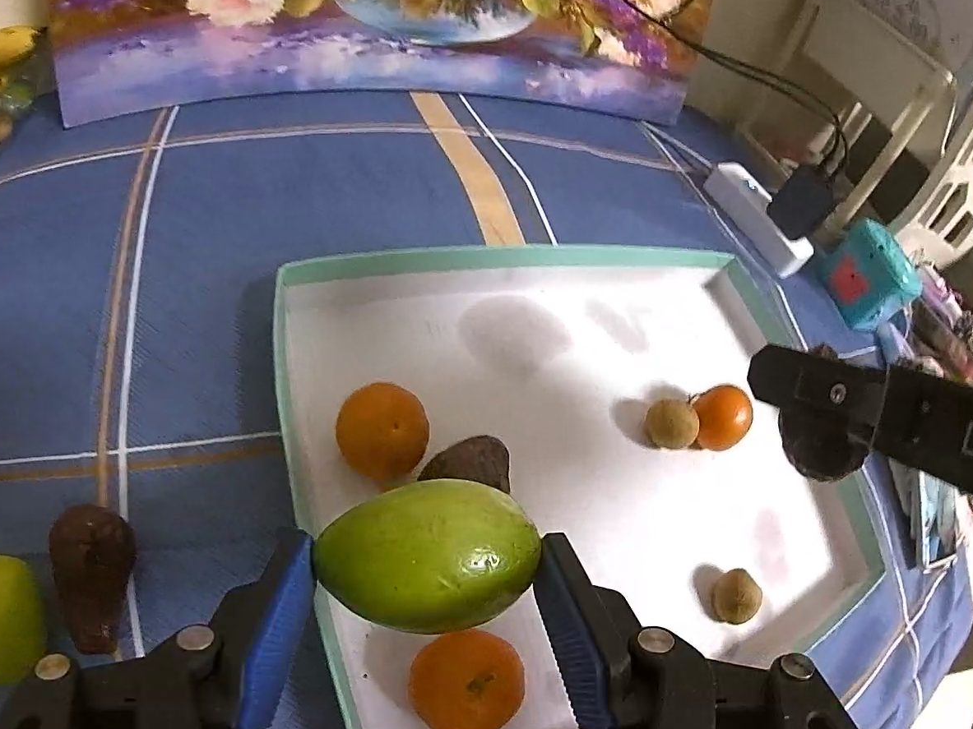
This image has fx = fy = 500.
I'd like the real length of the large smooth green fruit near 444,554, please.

~0.051 m

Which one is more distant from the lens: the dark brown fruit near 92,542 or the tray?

the tray

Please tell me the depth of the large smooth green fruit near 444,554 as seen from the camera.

~0.099 m

